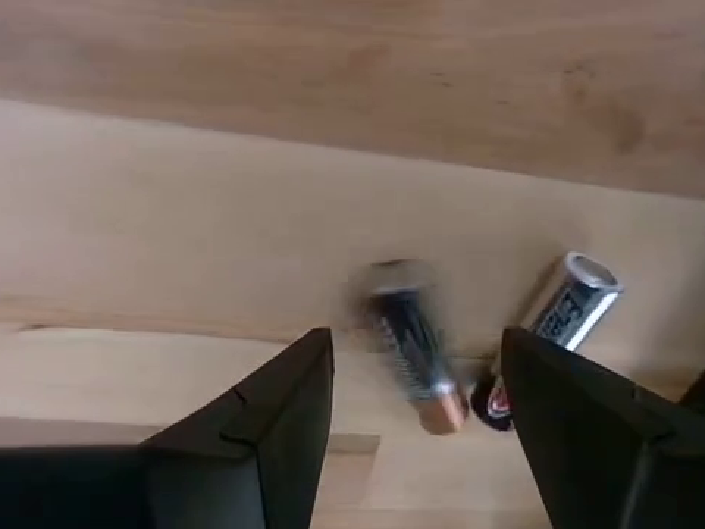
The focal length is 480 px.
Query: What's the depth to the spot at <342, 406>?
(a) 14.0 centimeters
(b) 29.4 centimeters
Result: (a)
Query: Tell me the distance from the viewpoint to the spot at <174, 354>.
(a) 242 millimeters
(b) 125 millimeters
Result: (b)
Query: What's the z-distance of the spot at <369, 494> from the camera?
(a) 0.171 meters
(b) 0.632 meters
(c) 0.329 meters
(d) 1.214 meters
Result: (a)
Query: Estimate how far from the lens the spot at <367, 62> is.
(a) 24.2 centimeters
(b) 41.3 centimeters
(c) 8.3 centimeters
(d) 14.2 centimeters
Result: (c)
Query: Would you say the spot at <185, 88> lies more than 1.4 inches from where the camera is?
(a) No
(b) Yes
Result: (b)
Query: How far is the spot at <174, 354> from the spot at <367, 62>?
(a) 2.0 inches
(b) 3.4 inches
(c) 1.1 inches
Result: (b)
